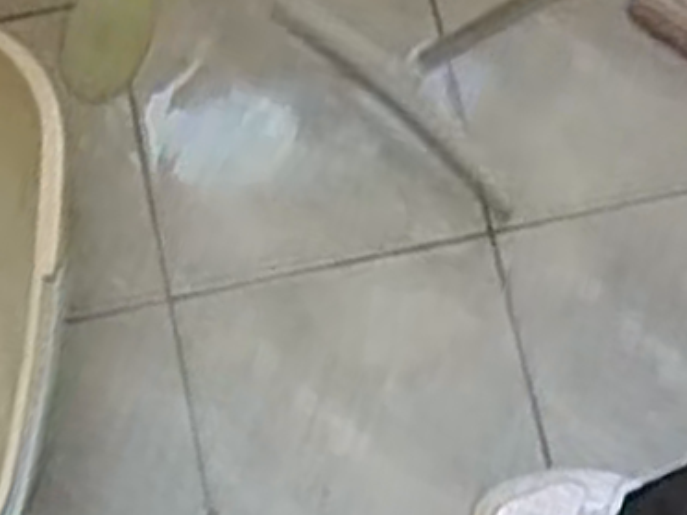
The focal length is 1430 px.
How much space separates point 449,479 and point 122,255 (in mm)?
346

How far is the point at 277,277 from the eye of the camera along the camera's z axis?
4.189 ft

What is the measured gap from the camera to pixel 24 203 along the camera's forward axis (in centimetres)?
125.3

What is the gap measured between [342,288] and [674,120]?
0.342 m

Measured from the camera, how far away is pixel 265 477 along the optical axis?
4.035 ft

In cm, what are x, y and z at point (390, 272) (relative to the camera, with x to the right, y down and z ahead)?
(4.2, 1.3, 127.9)

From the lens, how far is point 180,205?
129.2cm

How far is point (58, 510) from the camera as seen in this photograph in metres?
1.217

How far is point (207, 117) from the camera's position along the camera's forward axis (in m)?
1.301

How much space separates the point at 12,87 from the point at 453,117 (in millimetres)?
391

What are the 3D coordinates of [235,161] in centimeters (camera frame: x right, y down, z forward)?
(-9.9, -8.8, 129.6)

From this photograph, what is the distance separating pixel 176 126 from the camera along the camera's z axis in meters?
1.300

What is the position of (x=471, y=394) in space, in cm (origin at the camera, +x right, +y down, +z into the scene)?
(11.1, 11.8, 125.3)

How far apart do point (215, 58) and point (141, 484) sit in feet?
1.271

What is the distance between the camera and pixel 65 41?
1297 mm

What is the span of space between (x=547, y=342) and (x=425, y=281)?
120 mm

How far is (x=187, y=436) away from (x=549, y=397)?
0.317m

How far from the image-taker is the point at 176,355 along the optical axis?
1.256 metres
